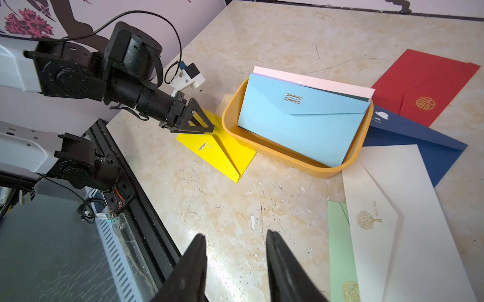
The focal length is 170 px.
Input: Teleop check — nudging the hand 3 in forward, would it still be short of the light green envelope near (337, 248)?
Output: Yes
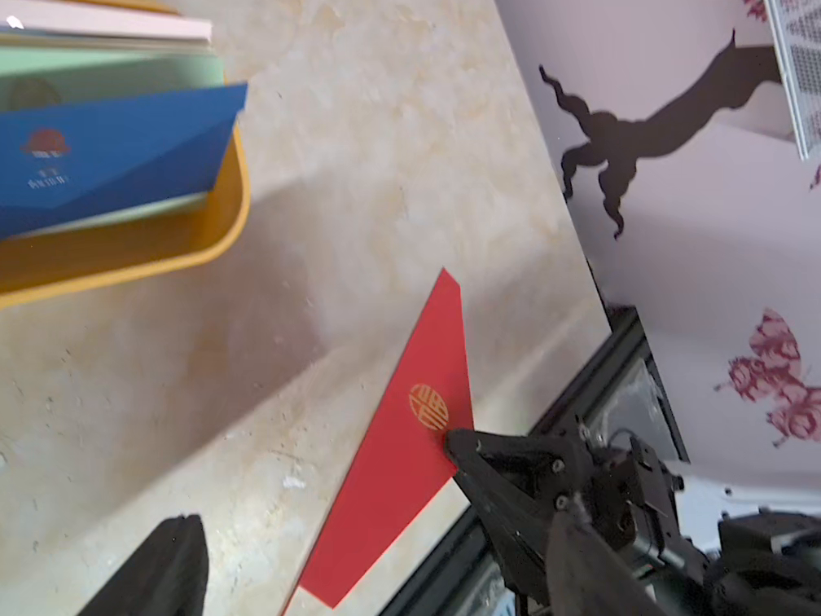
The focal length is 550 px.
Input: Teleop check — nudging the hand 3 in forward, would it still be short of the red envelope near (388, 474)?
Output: Yes
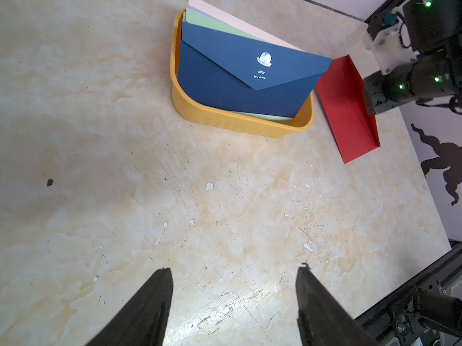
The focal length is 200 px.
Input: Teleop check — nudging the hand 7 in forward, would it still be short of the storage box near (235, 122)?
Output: Yes
